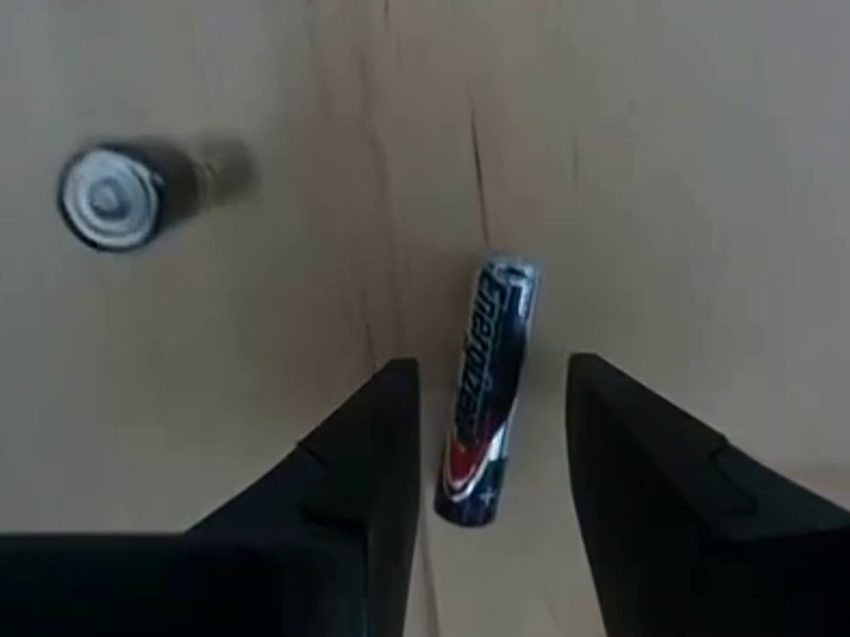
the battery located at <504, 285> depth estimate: 10.2 cm.
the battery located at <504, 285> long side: 4.2 cm.
